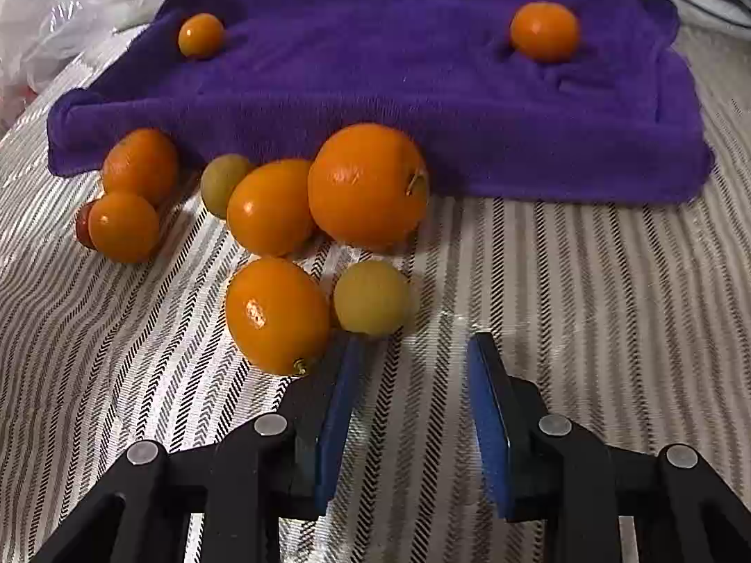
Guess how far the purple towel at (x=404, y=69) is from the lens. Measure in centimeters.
22.1 cm, roughly.

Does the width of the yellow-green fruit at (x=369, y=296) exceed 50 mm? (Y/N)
N

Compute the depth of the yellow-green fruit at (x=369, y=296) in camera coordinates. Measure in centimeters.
12.3 cm.

